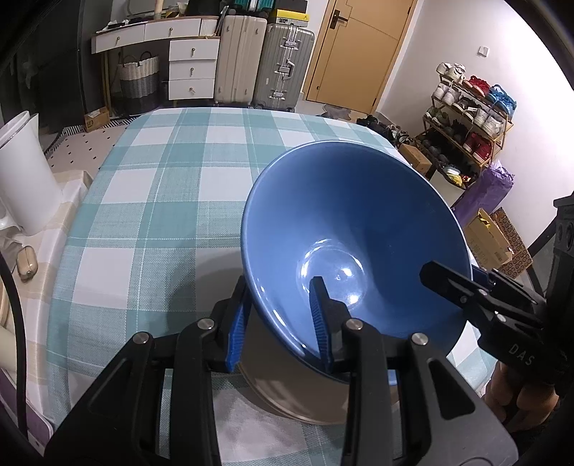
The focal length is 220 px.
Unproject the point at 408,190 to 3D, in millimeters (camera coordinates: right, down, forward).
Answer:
(129, -34, 193)

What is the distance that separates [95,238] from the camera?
23.5 cm

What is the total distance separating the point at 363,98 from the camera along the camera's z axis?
8.134 ft

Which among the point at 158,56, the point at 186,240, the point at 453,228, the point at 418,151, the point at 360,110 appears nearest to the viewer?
the point at 453,228

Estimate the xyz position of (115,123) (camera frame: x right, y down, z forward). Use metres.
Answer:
(-1.493, -0.913, 1.410)

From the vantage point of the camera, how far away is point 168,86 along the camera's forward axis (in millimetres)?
1515

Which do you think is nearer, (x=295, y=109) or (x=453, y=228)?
(x=453, y=228)

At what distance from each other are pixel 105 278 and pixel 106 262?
0.03 metres

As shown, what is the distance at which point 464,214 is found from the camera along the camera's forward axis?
1.36 m

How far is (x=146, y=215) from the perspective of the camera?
28.3 centimetres

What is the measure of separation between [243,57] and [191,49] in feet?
1.46

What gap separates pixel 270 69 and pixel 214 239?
1843mm

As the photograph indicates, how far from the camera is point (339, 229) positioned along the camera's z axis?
21.0 centimetres

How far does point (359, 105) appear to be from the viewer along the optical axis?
8.428 ft

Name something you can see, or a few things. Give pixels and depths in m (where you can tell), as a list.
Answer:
- white kettle [22,179]
- beige plate [287,391]: 0.158 m
- blue bowls [352,229]: 0.213 m

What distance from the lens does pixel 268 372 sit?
0.546 feet

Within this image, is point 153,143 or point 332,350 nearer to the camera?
point 332,350

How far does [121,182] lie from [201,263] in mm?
227
